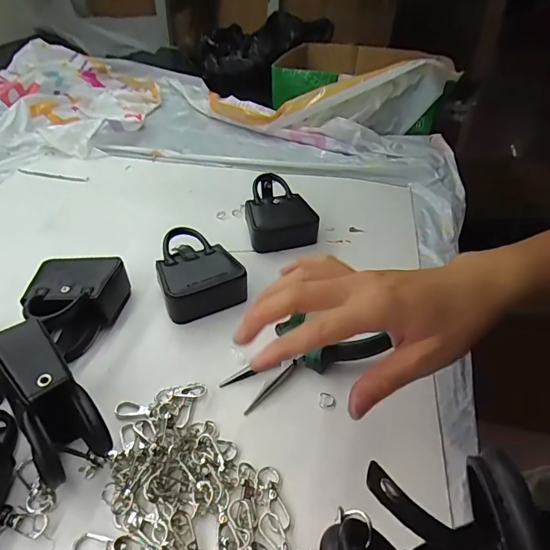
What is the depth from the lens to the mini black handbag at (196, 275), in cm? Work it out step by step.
Edges: (184, 227), (184, 323)
Physical size across the line of sight ~ 9.5 cm
Size in pixels = 323 - 227 = 96 px
Focal length ~ 430 px
Depth = focal length * physical size / size in pixels = 430 * 9.5 / 96 = 42.6 cm
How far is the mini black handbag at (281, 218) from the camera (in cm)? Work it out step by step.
Edges: (271, 172), (271, 252)
Physical size across the line of sight ~ 9.3 cm
Size in pixels = 252 - 172 = 80 px
Depth = focal length * physical size / size in pixels = 430 * 9.3 / 80 = 50.0 cm
